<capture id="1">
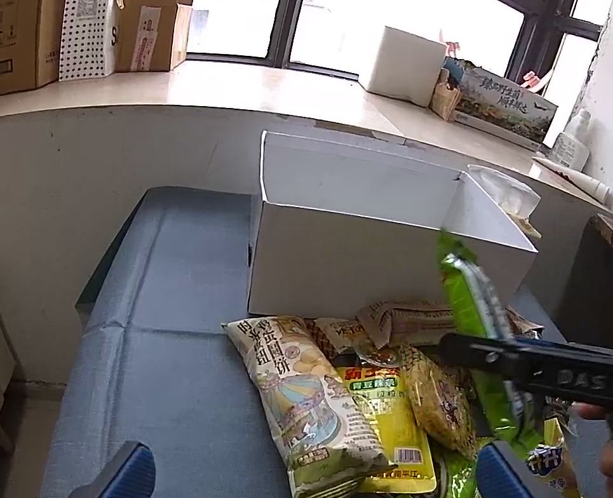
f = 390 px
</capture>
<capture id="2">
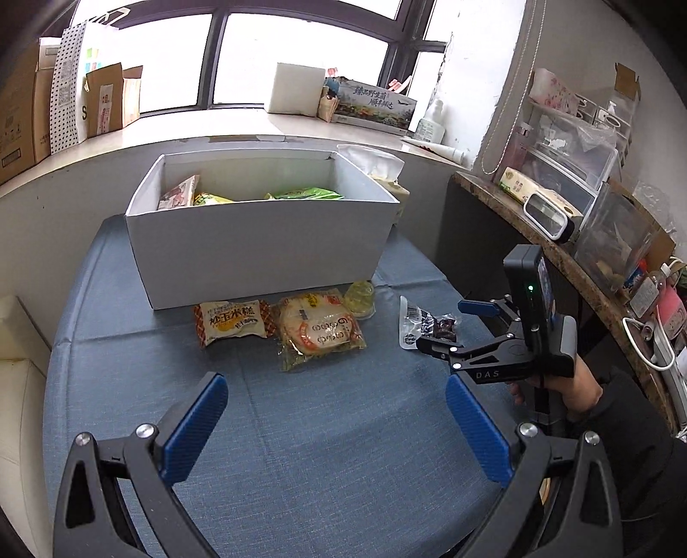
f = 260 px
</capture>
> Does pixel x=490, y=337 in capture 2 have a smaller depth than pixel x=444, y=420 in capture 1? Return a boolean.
false
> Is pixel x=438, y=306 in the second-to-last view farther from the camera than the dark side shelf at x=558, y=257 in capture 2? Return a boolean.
false
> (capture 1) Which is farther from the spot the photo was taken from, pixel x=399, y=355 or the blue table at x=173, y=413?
pixel x=399, y=355
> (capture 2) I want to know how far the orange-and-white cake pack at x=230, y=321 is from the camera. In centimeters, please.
24.1 cm
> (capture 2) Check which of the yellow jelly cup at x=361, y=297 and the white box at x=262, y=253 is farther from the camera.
the yellow jelly cup
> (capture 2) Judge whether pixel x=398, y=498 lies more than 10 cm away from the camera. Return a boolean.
true
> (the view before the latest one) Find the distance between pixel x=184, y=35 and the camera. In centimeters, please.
84.7 cm
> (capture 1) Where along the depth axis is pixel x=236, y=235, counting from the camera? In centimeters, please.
49.0 cm
